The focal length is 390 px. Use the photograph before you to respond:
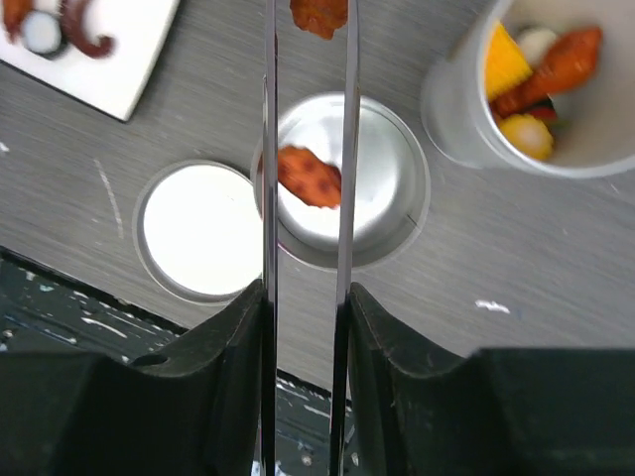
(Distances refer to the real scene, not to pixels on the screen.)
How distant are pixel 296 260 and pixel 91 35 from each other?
26.8 cm

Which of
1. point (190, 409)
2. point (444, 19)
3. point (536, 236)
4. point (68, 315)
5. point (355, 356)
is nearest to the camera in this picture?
point (190, 409)

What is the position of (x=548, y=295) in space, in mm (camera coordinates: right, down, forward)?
(220, 49, 361)

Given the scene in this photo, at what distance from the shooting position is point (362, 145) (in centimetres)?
34.6

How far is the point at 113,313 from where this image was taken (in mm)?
407

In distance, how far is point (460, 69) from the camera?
210 millimetres

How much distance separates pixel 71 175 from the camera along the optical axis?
37.8cm

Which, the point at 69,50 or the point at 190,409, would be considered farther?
the point at 69,50

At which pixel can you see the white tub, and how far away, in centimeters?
(465, 108), 21.2 centimeters

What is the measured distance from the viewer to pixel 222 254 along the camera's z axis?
14.97 inches

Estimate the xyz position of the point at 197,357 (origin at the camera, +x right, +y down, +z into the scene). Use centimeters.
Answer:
(-2.2, 2.2, 7.6)

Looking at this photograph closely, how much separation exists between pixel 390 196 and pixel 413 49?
0.413ft

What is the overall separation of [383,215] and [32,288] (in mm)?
373

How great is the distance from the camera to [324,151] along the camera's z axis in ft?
1.13

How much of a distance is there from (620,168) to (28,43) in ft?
1.45

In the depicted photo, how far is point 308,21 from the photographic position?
0.554 ft

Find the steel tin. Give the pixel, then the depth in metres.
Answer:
[397, 188], 0.352 metres

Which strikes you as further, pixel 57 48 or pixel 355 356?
pixel 57 48

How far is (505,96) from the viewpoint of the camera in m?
0.28
